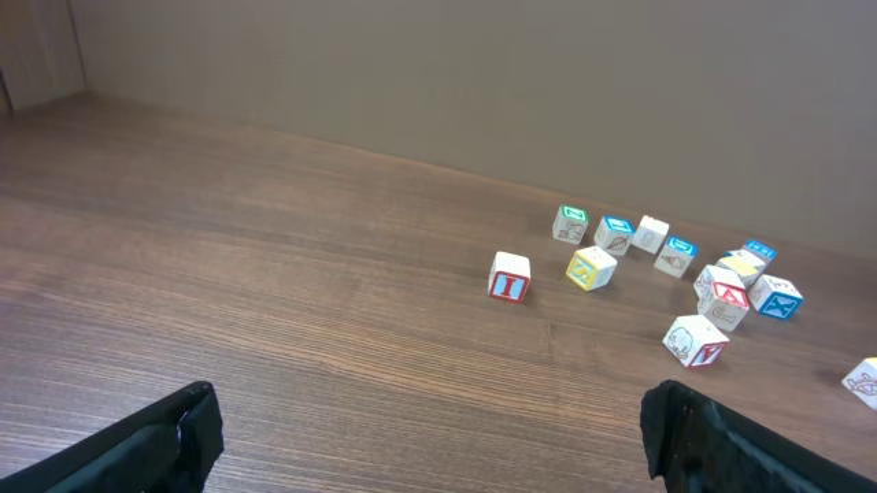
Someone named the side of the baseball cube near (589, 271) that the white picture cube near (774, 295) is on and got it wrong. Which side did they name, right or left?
left
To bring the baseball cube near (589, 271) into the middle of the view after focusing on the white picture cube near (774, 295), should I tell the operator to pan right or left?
left
